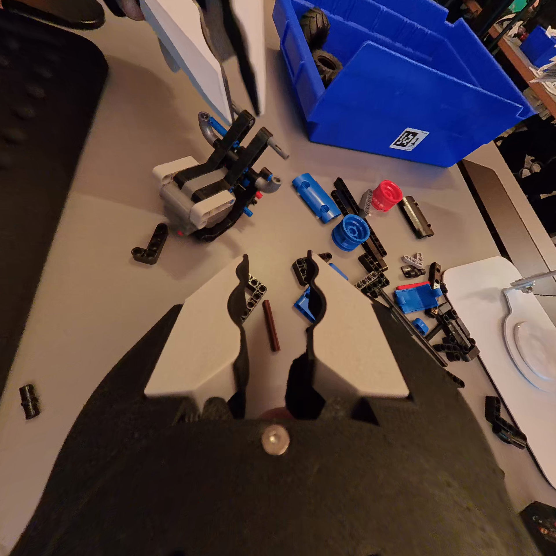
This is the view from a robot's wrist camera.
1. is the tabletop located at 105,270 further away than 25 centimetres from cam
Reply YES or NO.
NO
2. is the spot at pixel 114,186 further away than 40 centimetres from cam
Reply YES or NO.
NO
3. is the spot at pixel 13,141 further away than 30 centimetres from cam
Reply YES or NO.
NO
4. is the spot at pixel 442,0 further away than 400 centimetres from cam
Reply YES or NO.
NO
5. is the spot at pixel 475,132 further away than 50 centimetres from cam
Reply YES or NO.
NO
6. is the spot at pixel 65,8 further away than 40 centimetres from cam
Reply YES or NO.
NO
